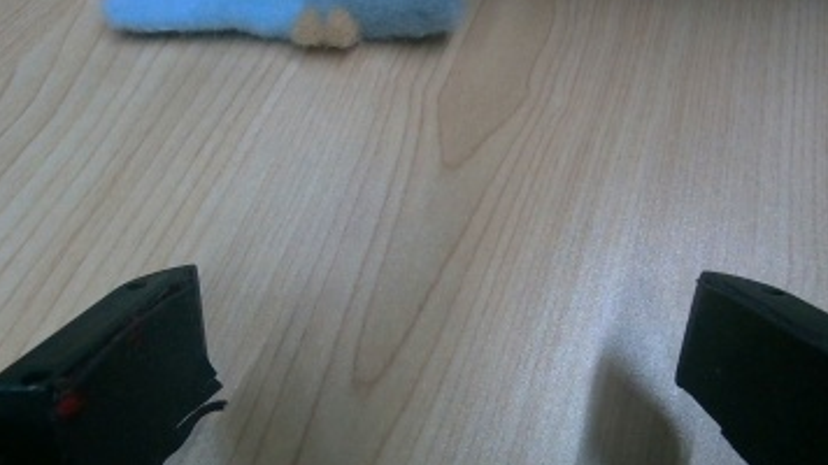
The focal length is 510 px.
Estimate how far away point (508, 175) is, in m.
0.126
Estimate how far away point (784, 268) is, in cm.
11.4
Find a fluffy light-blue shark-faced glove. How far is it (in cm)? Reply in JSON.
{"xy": [315, 19], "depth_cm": 13.9}
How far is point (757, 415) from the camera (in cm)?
7.3
